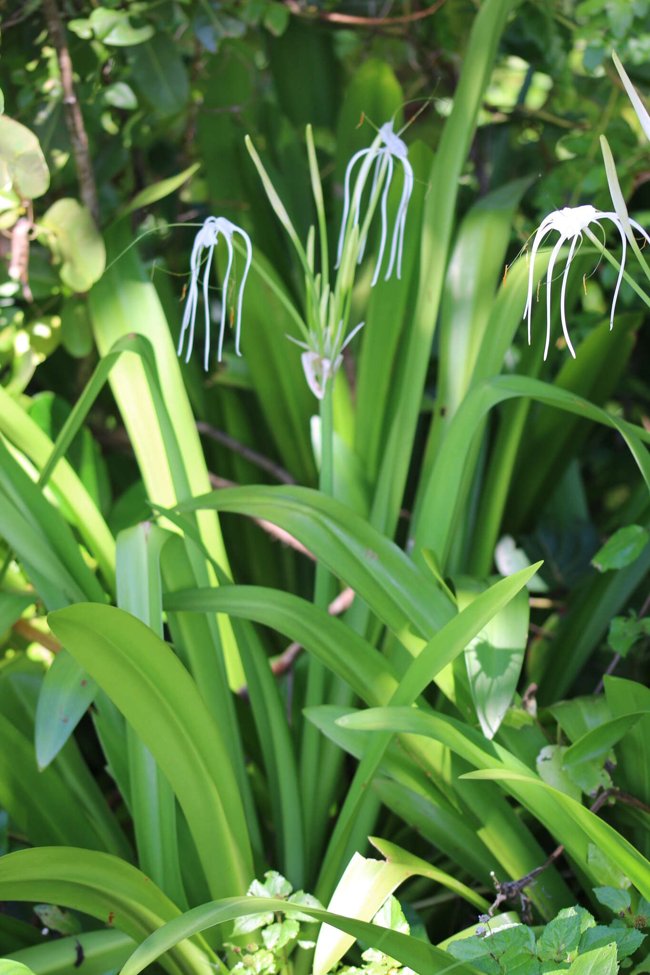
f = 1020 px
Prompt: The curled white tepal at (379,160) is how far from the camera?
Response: Around 79.3 centimeters

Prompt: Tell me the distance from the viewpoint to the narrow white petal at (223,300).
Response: Around 81.5 centimeters

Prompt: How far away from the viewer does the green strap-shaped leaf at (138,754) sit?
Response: Around 76.2 centimeters

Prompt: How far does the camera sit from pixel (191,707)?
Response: Around 71.1 centimeters

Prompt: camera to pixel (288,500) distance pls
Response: Around 77.1 centimeters

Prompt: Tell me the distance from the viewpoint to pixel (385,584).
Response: Around 75.7 centimeters

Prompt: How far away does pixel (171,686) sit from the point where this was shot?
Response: Around 70.0 centimeters

